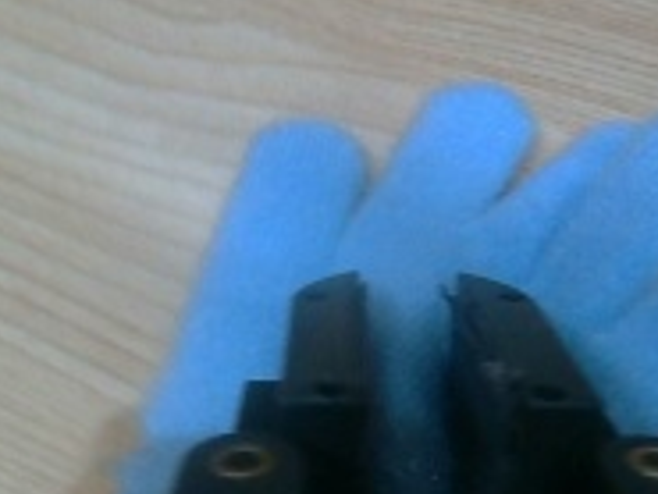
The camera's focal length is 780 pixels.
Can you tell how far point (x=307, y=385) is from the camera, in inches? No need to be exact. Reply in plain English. It's roughly 3 inches from the lens.
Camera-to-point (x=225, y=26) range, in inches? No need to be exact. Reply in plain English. It's roughly 7 inches from the lens.
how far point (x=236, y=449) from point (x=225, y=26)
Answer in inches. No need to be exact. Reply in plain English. I'd say 5 inches.
